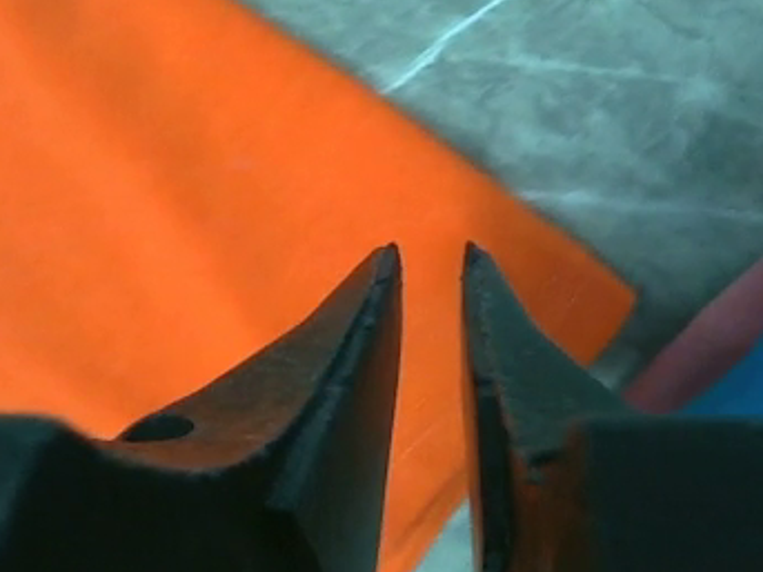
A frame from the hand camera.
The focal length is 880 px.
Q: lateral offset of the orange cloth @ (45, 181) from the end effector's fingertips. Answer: 84 millimeters left or so.
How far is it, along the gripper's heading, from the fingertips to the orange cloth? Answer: 34 millimeters.
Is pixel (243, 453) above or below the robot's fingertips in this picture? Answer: In the picture, pixel (243, 453) is below the robot's fingertips.
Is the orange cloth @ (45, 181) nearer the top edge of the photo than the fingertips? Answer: Yes.
